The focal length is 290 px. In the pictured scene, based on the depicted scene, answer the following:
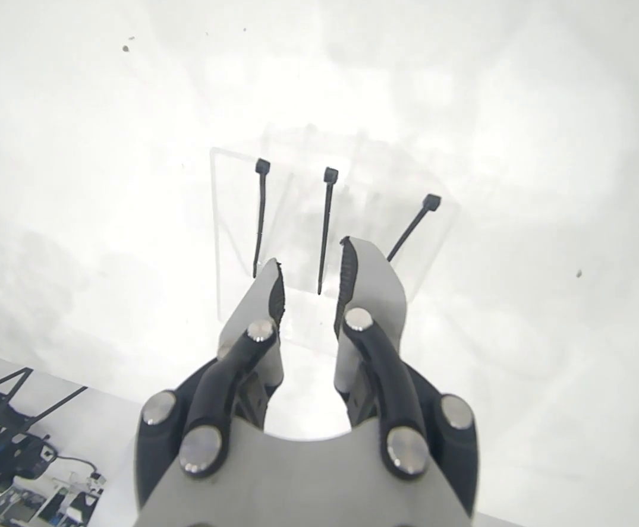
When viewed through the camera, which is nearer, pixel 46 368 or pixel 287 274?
pixel 287 274

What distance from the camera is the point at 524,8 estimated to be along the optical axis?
9.4 cm

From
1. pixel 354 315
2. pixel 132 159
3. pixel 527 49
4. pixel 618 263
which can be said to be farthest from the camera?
pixel 132 159

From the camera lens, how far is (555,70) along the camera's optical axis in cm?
10.1

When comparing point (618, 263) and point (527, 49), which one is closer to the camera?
point (527, 49)

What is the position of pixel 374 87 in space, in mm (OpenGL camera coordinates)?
(24, 74, -114)

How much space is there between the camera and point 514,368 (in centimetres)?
17.7

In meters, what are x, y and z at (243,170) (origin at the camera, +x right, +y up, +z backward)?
(-0.040, 0.051, -0.144)

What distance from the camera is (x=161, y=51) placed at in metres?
0.12

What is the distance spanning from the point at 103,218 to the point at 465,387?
0.936 ft

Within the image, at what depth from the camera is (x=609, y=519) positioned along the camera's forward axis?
0.24 metres

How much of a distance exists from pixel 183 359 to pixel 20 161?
0.19m

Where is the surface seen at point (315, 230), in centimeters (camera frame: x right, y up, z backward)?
(-0.1, 1.9, -15.4)

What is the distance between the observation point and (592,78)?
0.327ft

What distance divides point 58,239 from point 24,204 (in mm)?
31

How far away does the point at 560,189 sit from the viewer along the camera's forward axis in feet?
0.39

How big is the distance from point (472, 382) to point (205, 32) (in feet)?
0.84

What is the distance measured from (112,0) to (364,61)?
11.4 centimetres

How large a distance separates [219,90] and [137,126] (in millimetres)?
55

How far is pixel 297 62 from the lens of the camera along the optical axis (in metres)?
0.11

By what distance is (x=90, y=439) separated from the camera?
110.69 inches

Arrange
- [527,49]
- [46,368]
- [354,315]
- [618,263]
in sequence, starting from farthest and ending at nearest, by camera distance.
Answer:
[46,368] → [618,263] → [527,49] → [354,315]

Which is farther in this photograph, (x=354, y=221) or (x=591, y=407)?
(x=591, y=407)
